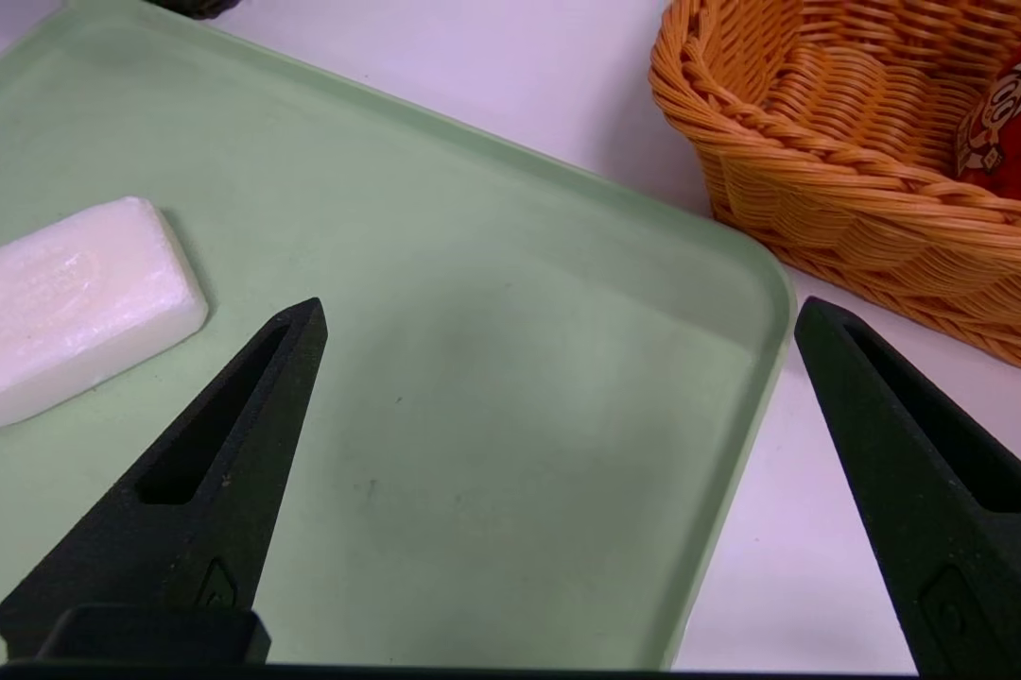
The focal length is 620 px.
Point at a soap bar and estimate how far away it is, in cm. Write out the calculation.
Position in the image: (78, 300)
Edges: (24, 237), (91, 386)
Apparent size = sqrt((91 - 24)^2 + (386 - 237)^2) = 163 px
True size: about 6.1 cm
Depth = focal length * true size / apparent size = 620 * 6.1 / 163 = 23.2 cm
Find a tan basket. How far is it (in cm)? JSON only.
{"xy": [818, 91], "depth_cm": 28.0}
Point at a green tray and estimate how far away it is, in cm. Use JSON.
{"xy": [562, 317], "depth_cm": 24.1}
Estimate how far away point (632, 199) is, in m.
0.258
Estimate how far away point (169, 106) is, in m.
0.295
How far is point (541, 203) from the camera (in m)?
0.266
